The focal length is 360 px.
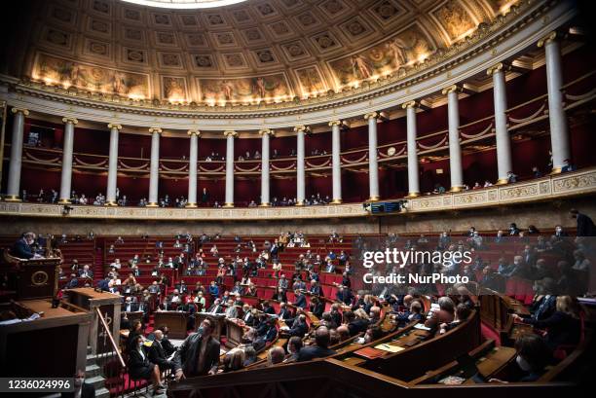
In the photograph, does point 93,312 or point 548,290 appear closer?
point 548,290

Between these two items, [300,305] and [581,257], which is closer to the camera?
[581,257]

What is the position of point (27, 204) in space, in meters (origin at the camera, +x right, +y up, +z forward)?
(-15.80, -0.34, 21.08)

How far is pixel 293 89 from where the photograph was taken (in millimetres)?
25422

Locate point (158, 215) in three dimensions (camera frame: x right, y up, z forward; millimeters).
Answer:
(-9386, -1112, 24219)

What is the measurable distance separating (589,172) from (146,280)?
1750 centimetres

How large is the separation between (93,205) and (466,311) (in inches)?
923

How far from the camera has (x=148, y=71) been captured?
25.2 meters

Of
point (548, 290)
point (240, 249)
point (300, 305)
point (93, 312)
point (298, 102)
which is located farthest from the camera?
point (298, 102)

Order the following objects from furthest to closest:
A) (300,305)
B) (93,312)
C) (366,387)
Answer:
(300,305) > (93,312) > (366,387)

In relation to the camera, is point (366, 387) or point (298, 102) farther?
point (298, 102)

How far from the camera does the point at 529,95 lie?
56.3 ft

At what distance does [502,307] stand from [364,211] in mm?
14030

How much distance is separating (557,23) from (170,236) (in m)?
22.9

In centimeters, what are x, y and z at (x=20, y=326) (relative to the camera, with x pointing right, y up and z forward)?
(-444, -204, 577)

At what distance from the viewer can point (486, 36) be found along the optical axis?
1602cm

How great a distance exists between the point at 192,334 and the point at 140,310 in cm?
821

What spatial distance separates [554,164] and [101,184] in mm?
27574

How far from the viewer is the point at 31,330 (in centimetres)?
596

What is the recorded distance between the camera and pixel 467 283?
819cm

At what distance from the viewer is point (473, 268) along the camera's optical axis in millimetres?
9414

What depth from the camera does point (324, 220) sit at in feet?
76.6

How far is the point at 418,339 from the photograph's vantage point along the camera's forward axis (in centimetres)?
514
